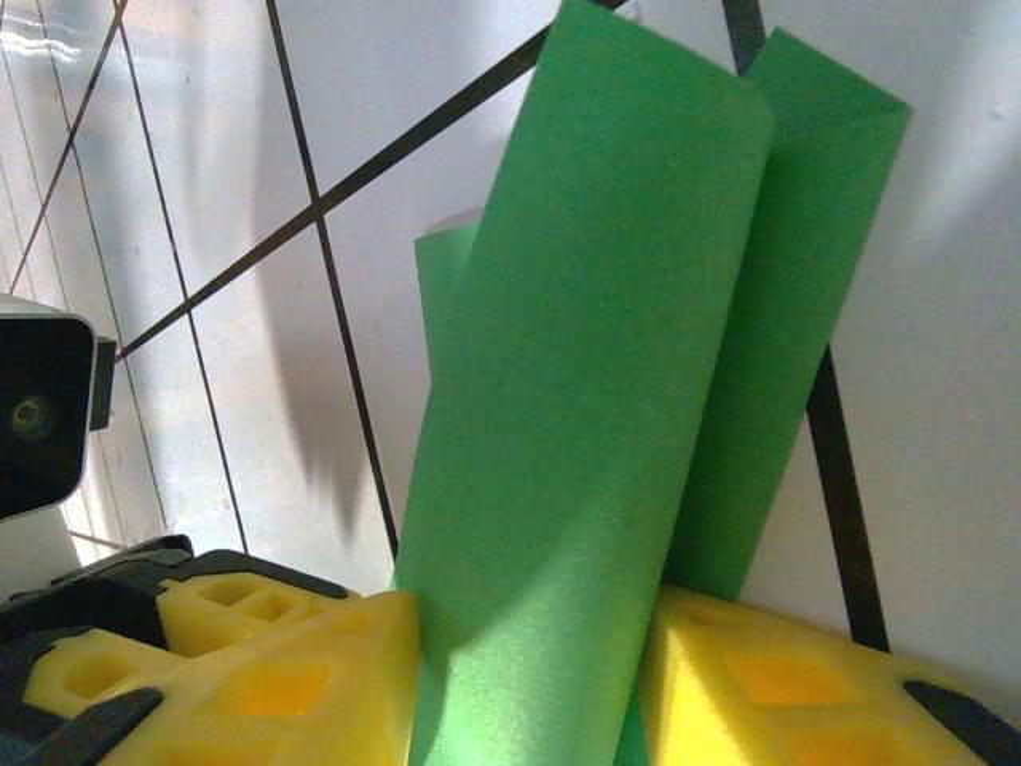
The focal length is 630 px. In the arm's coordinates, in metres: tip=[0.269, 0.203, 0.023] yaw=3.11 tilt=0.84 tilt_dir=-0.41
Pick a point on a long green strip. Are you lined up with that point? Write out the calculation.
Long green strip: at (576, 350)
Where the gripper would land, going straight down: (523, 622)
Error right in the picture ≈ 0.016 m
Error up in the picture ≈ 0.043 m
Picture right, in the arm's axes = (cos(yaw), sin(yaw)) = (cos(3.11), sin(3.11)) = (-1.000, 0.032)
Picture up, in the arm's axes = (-sin(yaw), cos(yaw)) = (-0.032, -1.000)
Move = error right × picture right + error up × picture up = 0.016 × (-1.000, 0.032) + 0.043 × (-0.032, -1.000) = (-0.017, -0.042) m
Target = tip + move = (0.269, 0.203) + (-0.017, -0.042) = (0.252, 0.161) m
Distance to move = √((-0.017)² + (-0.042)²) = 0.045 m
Lined up (within 0.02 m)? 0.045 ≥ 0.02, so no
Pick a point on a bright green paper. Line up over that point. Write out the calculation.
Bright green paper: at (838, 123)
Where the gripper would land, going straight down: (523, 622)
Error right in the picture ≈ 0.035 m
Error up in the picture ≈ 0.066 m
Picture right, in the arm's axes = (cos(yaw), sin(yaw)) = (cos(3.11), sin(3.11)) = (-1.000, 0.032)
Picture up, in the arm's axes = (-sin(yaw), cos(yaw)) = (-0.032, -1.000)
Move = error right × picture right + error up × picture up = 0.035 × (-1.000, 0.032) + 0.066 × (-0.032, -1.000) = (-0.037, -0.065) m
Target = tip + move = (0.269, 0.203) + (-0.037, -0.065) = (0.232, 0.138) m
Distance to move = √((-0.037)² + (-0.065)²) = 0.075 m
Lined up already (within 0.02 m)? 0.075 ≥ 0.02, so no
